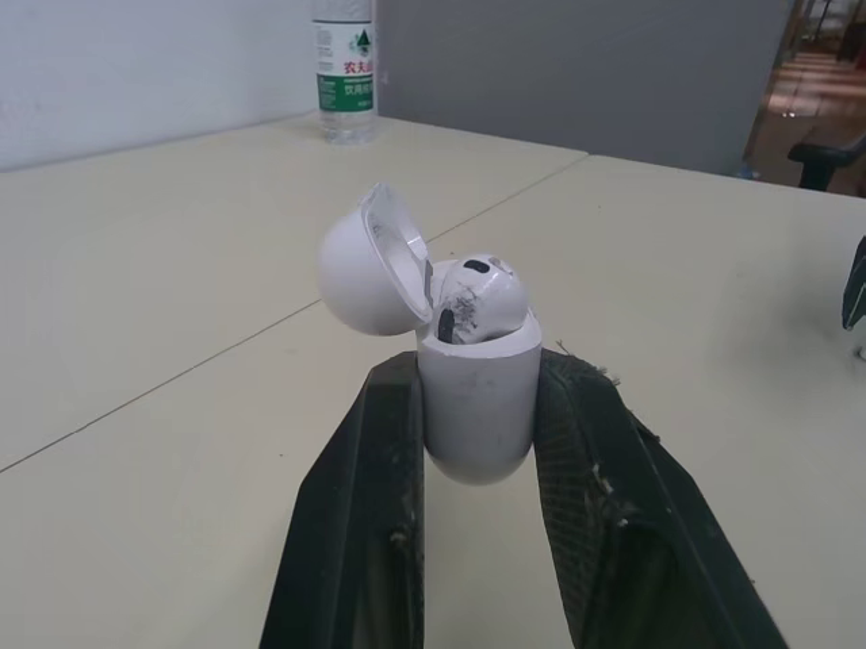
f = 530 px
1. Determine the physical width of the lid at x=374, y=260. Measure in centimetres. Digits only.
1.7
